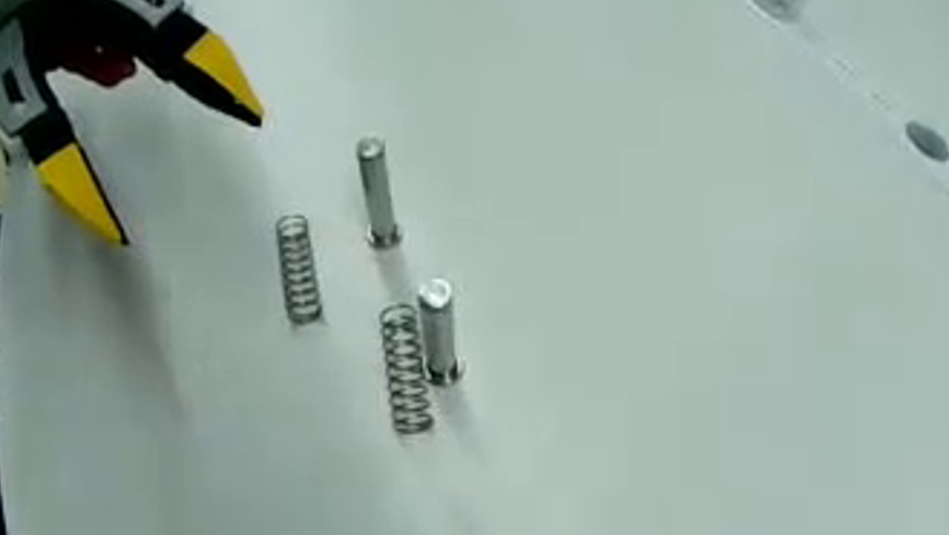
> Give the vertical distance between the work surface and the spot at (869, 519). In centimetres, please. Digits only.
0.0
